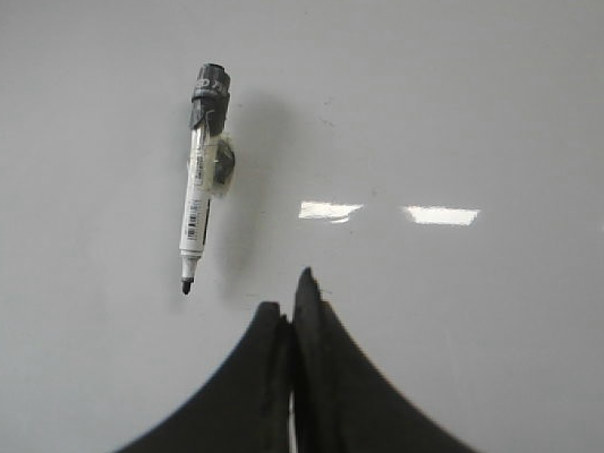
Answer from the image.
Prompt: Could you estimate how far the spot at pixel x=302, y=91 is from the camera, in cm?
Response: 35.8

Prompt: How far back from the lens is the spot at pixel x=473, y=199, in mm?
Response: 362

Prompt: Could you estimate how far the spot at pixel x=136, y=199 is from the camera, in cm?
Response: 34.8

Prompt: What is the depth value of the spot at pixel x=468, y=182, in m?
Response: 0.362

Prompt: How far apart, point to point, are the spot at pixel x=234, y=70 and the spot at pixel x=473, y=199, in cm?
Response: 17.6

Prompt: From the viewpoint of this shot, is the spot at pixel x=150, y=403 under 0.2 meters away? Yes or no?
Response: No.

